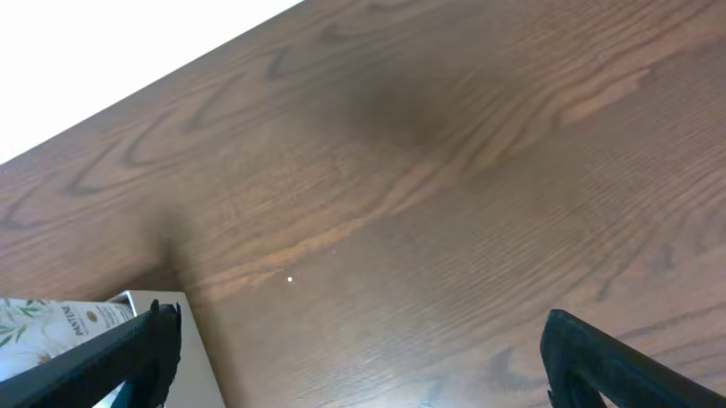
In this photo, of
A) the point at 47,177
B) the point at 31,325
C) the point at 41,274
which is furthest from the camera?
the point at 47,177

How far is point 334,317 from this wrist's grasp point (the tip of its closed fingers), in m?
0.332

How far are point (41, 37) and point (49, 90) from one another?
83mm

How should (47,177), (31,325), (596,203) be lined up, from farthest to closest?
1. (47,177)
2. (596,203)
3. (31,325)

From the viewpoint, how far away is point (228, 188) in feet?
1.574

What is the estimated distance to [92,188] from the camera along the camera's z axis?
520mm

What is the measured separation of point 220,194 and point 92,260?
0.198 m

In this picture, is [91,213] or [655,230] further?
[91,213]

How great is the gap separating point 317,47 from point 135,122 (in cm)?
28.9

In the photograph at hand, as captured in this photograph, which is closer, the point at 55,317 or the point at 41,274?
the point at 55,317

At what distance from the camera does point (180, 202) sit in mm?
488

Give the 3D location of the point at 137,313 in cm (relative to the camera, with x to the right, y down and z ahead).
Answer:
(-22.0, 11.0, 36.2)

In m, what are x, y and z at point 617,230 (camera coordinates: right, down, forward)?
(0.270, 0.029, 0.382)

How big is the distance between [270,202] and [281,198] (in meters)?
0.015

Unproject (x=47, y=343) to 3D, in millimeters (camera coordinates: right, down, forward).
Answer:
(-242, 110, 283)

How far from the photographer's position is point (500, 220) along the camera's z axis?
1.335 ft

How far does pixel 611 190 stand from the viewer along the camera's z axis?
393 millimetres

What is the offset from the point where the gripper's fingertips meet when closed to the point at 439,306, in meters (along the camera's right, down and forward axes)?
(0.086, 0.077, 0.300)

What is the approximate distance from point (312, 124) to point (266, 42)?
158 millimetres

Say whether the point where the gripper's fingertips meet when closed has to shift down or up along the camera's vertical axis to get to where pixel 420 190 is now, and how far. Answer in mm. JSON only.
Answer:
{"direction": "up", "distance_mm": 48}

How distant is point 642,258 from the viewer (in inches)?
14.59

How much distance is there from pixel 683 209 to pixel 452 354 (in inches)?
11.09

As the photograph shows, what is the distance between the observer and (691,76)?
0.409m

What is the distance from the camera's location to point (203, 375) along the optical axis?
1.325 ft

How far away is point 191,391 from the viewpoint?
14.78 inches

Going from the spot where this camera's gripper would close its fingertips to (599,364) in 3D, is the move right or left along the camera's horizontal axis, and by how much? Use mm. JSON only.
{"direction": "right", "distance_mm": 48}

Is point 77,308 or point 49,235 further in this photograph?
point 49,235
